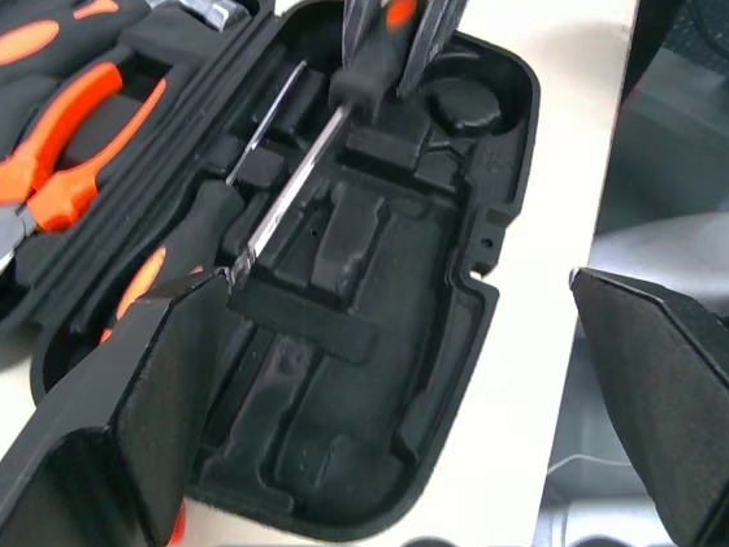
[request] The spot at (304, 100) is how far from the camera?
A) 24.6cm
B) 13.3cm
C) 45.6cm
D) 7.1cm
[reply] A
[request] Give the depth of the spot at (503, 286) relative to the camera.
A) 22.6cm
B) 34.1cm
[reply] A
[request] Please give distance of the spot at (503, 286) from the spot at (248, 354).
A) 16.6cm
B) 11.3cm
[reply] B
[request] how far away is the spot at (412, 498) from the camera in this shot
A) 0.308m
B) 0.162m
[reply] B
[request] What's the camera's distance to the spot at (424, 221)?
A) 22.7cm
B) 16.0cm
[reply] A
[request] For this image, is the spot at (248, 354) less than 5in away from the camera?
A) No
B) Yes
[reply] A
